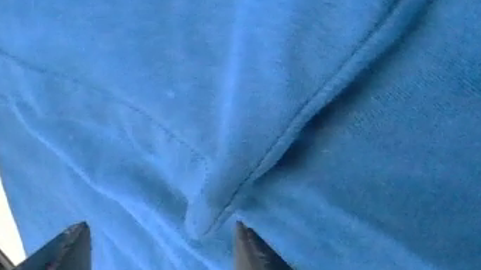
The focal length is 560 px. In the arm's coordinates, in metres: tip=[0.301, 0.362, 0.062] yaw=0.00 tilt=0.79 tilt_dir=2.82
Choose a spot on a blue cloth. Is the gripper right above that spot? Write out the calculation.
Blue cloth: at (339, 44)
Where the gripper would land: (229, 189)
Error right in the picture ≈ 0.022 m
Error up in the picture ≈ 0.050 m
Picture right, in the arm's axes = (cos(yaw), sin(yaw)) = (cos(0.00), sin(0.00)) = (1.000, 0.000)
Picture up, in the arm's axes = (-sin(yaw), cos(yaw)) = (0.000, 1.000)
Move = error right × picture right + error up × picture up = 0.022 × (1.000, 0.000) + 0.050 × (0.000, 1.000) = (0.022, 0.050) m
New position = tip + move = (0.301, 0.362) + (0.022, 0.050) = (0.323, 0.412) m
Distance to move = √(0.022² + 0.050²) = 0.055 m
Lined up (within 0.02 m)? 0.055 ≥ 0.02, so no
